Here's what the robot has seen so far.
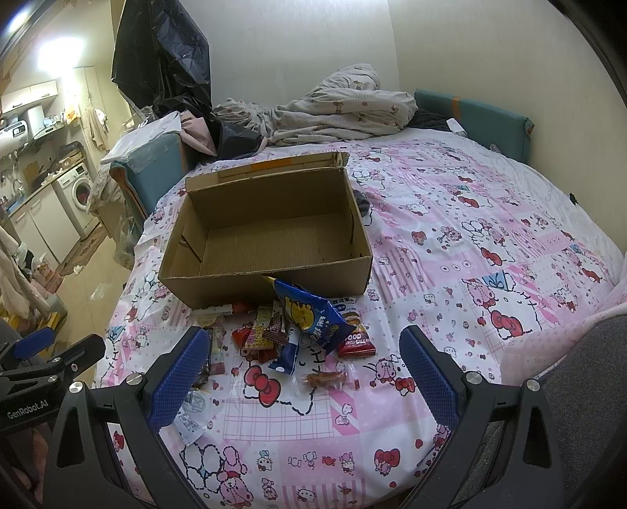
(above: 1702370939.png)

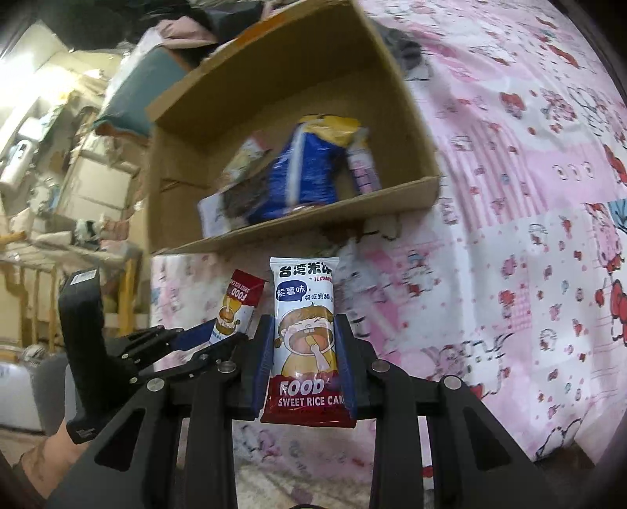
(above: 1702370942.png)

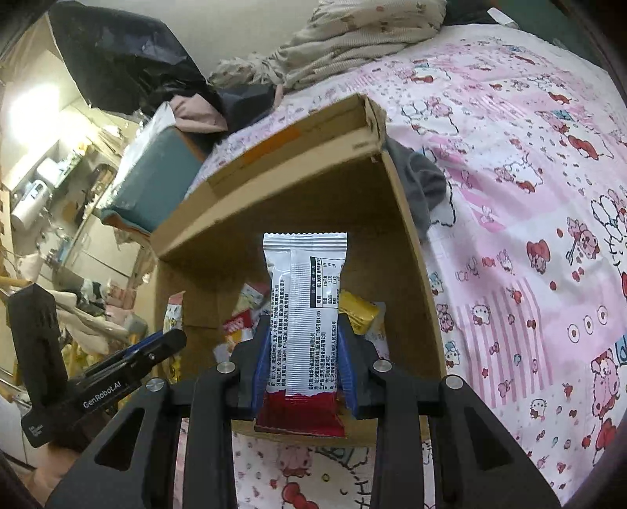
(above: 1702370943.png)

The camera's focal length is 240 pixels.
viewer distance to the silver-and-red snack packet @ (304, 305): 115 millimeters.
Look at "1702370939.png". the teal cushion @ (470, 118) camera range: 837 millimeters.
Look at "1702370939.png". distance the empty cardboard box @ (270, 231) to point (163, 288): 240 millimeters.
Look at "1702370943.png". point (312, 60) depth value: 649 millimeters.
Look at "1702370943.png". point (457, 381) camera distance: 65 millimeters.
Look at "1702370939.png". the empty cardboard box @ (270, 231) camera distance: 443 millimeters.
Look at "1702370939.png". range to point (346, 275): 297 millimeters.
